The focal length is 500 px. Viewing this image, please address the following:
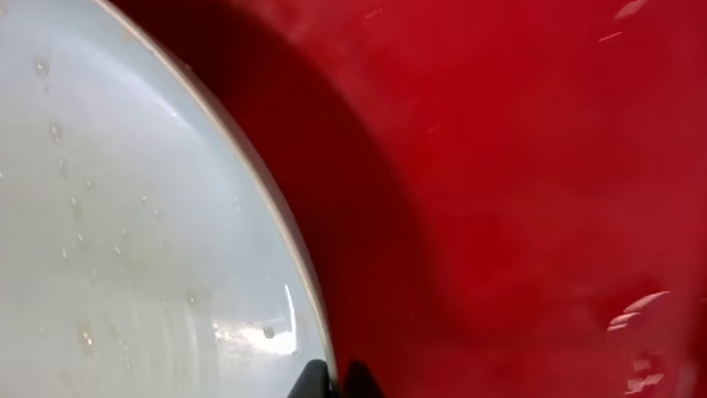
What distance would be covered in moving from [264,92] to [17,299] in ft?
0.29

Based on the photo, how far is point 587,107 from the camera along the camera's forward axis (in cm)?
8.8

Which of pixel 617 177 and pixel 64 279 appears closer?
pixel 617 177

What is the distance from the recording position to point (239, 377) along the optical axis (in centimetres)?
11.6

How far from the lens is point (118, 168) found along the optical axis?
10.7 centimetres

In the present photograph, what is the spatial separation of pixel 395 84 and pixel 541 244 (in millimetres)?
42

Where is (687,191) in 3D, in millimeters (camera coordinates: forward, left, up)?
(88, -59, 1)

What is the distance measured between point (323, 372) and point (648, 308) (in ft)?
0.21

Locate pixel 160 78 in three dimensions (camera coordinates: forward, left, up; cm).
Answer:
(10.0, 4.0, 2.5)

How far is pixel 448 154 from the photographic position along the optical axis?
0.10 meters

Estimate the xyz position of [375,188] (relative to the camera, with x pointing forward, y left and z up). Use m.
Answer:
(0.101, -0.004, 0.002)

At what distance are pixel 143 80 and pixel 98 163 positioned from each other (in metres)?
0.02

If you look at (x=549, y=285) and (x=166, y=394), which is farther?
(x=166, y=394)

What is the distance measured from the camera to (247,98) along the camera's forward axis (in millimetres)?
101

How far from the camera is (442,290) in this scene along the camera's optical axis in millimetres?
104

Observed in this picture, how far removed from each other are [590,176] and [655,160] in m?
0.01

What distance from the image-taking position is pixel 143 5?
0.10 meters

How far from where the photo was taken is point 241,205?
10.4 cm

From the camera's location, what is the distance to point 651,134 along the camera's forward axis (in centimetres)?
8.7

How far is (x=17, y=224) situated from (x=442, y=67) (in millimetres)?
108

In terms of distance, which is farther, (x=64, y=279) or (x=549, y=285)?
(x=64, y=279)
